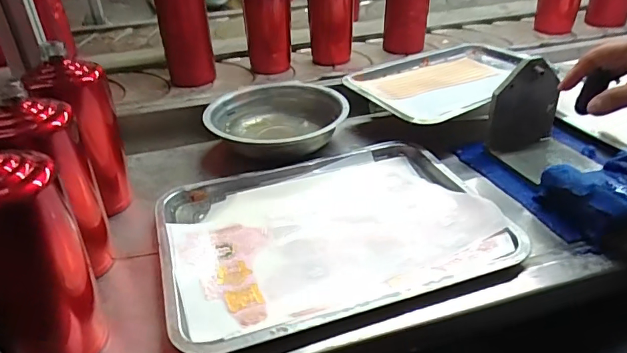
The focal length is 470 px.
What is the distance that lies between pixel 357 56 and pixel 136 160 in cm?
47.0

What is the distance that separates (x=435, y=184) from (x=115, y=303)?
37.0 cm

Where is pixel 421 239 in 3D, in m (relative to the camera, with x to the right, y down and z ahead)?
(0.111, 0.065, 0.487)

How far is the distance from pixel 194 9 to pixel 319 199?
0.44 metres

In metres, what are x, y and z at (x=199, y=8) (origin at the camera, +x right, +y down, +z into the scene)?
(-0.194, -0.285, 0.796)

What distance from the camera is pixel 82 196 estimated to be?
0.47 metres

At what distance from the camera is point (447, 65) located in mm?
806

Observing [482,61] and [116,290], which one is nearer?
[116,290]

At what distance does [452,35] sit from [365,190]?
61.6 centimetres

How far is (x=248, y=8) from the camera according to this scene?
0.85m

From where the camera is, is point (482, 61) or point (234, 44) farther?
point (234, 44)

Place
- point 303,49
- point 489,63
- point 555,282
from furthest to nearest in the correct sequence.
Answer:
point 303,49, point 489,63, point 555,282

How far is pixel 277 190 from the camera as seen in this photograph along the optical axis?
1.890ft

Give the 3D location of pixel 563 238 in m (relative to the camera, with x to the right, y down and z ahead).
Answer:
(0.259, 0.064, 0.491)

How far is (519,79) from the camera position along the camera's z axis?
1.950ft

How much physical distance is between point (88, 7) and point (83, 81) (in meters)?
0.92

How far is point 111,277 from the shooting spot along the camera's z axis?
0.46 m

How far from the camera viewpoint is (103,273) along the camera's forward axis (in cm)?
47.2

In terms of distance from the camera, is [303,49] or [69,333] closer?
[69,333]

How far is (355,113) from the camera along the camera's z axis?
80.5 cm

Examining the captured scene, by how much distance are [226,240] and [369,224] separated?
156mm

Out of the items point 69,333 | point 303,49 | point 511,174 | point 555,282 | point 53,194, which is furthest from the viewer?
point 303,49

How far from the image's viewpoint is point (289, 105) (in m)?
0.79
